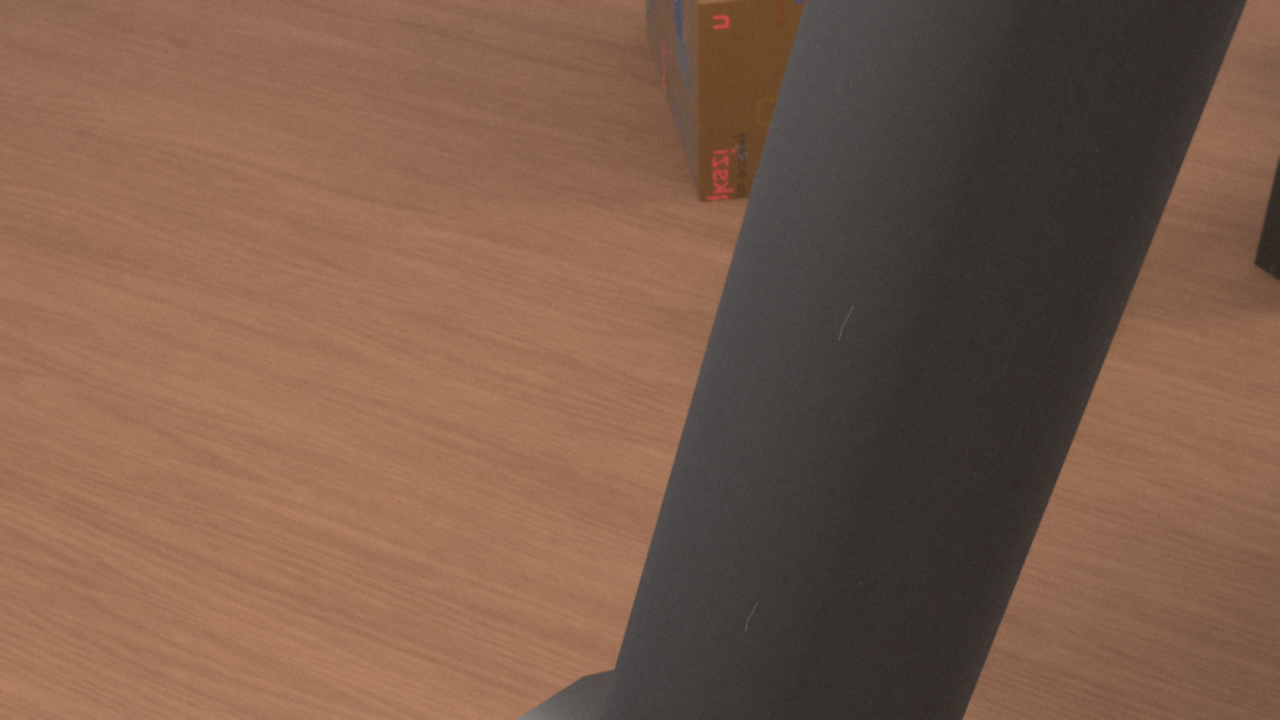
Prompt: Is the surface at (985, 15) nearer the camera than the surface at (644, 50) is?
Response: yes

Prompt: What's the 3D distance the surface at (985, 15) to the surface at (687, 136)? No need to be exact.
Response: 57cm

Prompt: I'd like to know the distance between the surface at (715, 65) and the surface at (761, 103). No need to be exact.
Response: 3cm

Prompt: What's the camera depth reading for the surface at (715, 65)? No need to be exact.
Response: 74cm

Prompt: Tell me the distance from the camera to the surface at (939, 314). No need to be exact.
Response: 24cm

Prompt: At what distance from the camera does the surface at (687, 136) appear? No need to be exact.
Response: 80cm

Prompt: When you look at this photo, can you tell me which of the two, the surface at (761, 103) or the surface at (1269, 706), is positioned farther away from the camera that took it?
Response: the surface at (761, 103)

